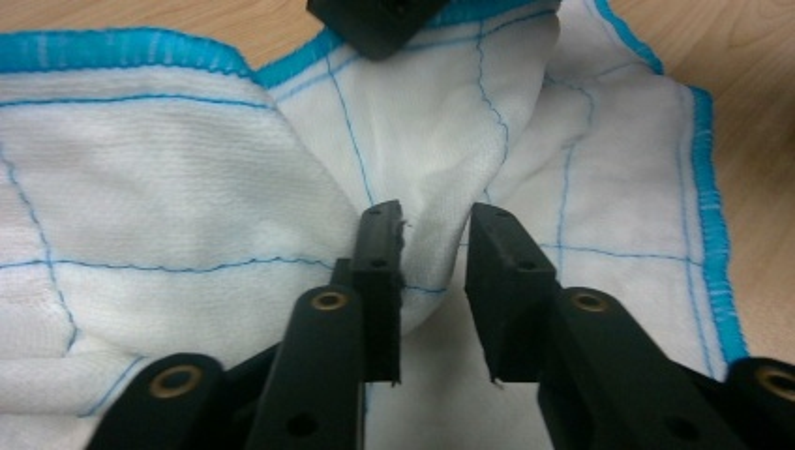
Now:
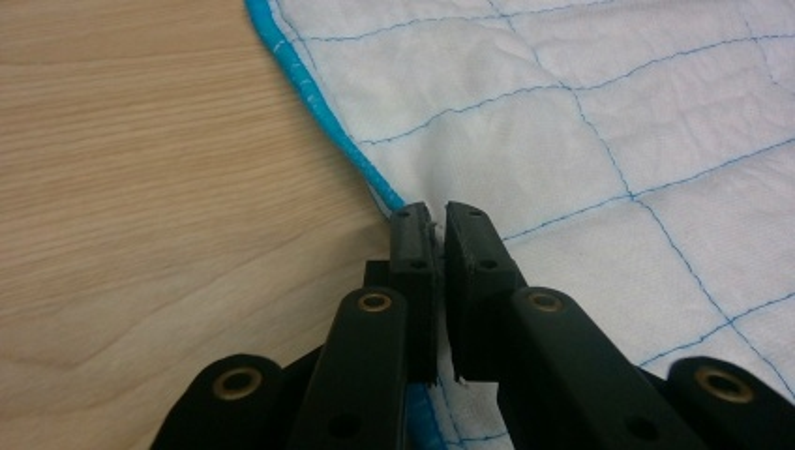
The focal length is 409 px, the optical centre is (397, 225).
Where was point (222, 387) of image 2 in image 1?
on the gripper
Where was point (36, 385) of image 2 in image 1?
out of view
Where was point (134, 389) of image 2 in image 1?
out of view
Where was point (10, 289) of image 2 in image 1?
out of view
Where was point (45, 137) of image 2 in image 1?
out of view
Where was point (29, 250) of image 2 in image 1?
out of view
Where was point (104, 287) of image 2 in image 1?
out of view
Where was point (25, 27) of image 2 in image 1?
out of view
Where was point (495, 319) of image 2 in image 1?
on the gripper
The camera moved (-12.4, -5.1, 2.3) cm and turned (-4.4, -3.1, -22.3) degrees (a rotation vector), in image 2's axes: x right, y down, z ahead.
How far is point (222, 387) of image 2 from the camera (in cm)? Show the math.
In image 1: it moves with the camera, so can't triangulate
Estimated depth ≈ 5.7 cm
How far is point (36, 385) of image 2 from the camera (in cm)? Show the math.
In image 1: out of view, so can't triangulate
Estimated depth ≈ 9.2 cm
